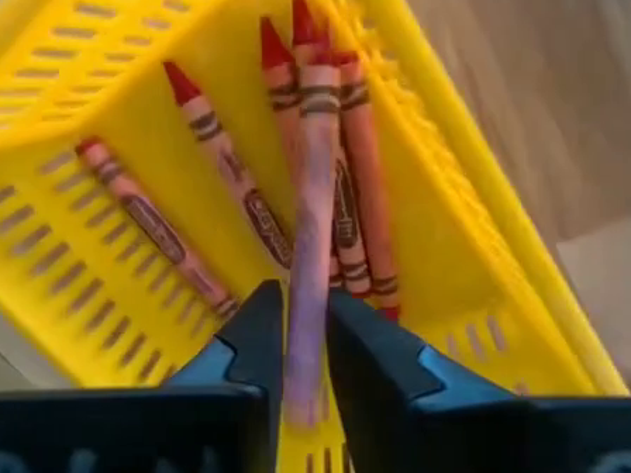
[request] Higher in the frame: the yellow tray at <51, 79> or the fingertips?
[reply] the yellow tray at <51, 79>
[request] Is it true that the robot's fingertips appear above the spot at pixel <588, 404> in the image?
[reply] yes
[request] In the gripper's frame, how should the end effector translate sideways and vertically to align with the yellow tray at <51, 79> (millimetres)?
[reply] left: 61 millimeters, up: 50 millimeters
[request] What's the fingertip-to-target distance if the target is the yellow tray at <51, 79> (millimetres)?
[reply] 80 millimeters
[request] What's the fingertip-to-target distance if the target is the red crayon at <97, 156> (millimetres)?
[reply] 83 millimeters
